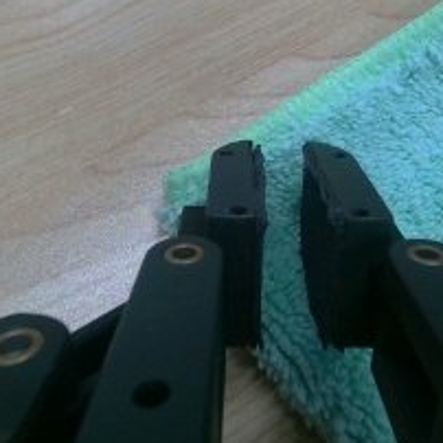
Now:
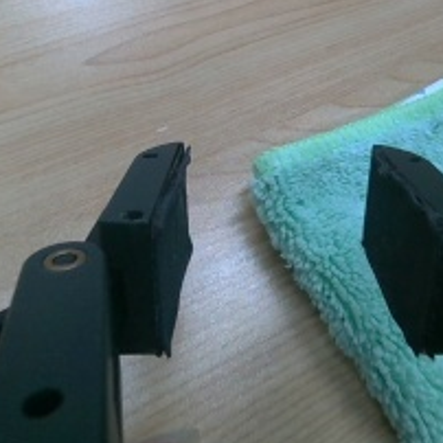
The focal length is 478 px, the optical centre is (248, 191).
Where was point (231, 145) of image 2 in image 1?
[158, 126]
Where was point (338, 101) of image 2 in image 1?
[303, 53]
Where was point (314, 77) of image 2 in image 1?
[270, 23]
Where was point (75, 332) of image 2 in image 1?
on the gripper
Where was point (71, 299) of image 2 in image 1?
on the gripper
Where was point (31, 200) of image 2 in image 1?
out of view
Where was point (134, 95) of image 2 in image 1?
[27, 66]
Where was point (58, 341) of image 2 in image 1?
on the gripper
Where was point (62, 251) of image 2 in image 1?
on the gripper
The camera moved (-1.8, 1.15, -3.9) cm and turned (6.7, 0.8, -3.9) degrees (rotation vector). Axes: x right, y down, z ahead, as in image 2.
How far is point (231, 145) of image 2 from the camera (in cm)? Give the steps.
Match in image 1: (158, 126)
Lens distortion: small
With the camera's turn undone = (158, 126) rotated by (-6.7, -0.8, 3.9) degrees = (155, 176)
Parallax in x = 155 - 231 = -76 px
Pixels from centre = 155 - 248 = -93 px
Depth = (focal length * move right - pixels from centre * move ahead) / parallax = (478 * (-1.8) - (-93) * (-3.9)) / (-76) = (-860.4 - 362.7) / (-76) = -1223.1 / (-76) = 16.1 cm
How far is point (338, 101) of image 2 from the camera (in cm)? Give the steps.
Match in image 1: (303, 53)
Lens distortion: small
With the camera's turn undone = (303, 53) rotated by (-6.7, -0.8, 3.9) degrees = (302, 116)
Parallax in x = 302 - 338 = -36 px
Pixels from centre = 302 - 248 = 54 px
Depth = (focal length * move right - pixels from centre * move ahead) / parallax = (478 * (-1.8) - 54 * (-3.9)) / (-36) = (-860.4 - (-210.6)) / (-36) = -649.8 / (-36) = 18.0 cm
